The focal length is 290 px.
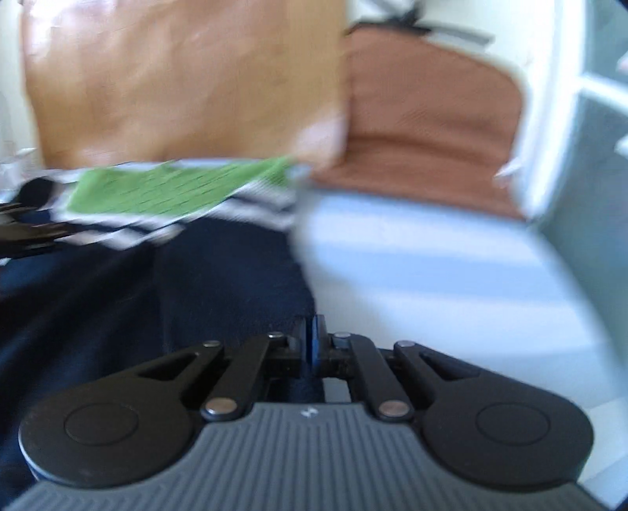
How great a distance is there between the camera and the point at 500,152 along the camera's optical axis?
402 millimetres

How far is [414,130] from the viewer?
1.335ft

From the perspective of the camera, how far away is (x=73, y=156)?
522 millimetres

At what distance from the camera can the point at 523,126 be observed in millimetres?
368

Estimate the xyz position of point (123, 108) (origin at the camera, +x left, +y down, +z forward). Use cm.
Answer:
(36.6, -29.0, 45.2)

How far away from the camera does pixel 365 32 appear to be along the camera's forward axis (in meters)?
0.335

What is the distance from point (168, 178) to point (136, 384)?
0.387 m

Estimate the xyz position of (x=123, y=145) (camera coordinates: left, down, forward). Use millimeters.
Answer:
(382, -226, 499)

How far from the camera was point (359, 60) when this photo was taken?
0.361 m

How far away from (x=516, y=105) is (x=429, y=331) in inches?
16.78

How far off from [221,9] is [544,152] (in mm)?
601

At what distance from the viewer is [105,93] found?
0.430 metres

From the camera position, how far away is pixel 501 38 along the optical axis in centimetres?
29.5

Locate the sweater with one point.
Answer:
[216, 275]

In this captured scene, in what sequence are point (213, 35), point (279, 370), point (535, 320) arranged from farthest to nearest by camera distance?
point (213, 35) → point (535, 320) → point (279, 370)

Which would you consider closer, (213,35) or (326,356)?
(326,356)

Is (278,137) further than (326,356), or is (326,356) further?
(278,137)

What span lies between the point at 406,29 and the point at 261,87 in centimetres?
24.8
